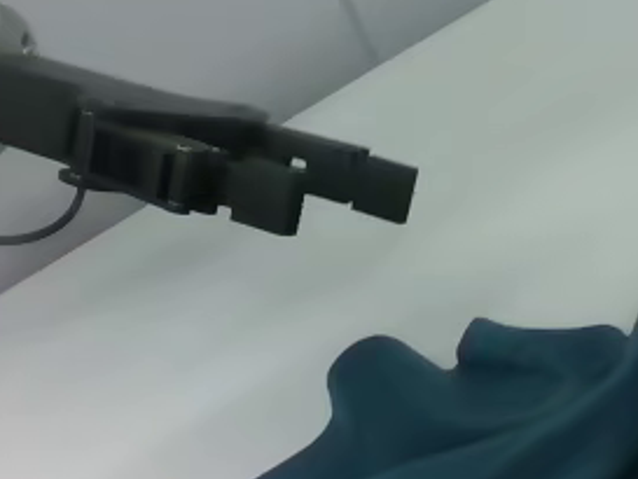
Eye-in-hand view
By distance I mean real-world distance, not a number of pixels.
how far point (x=335, y=365) from point (x=452, y=132)
Roughly is fine.

roughly 21 centimetres

quick q: point (x=524, y=3) farther from cam than point (x=473, y=323)? True or false?

true

How much greater is the camera distance to point (x=330, y=276) than to point (x=335, y=365)? Roughly is fine.

roughly 11 centimetres

I'd like to know which is nearer the camera: point (x=456, y=417) or point (x=188, y=447).

point (x=456, y=417)

At what distance from the camera does point (x=452, y=132) appear? Roughly is fine.

roughly 73 centimetres

Measure how far point (x=456, y=417) and point (x=473, y=323) are from each other. Roughly is fine.

roughly 6 centimetres

Can you measure point (x=524, y=3) to point (x=188, y=447)? Roughly is fine.

roughly 36 centimetres

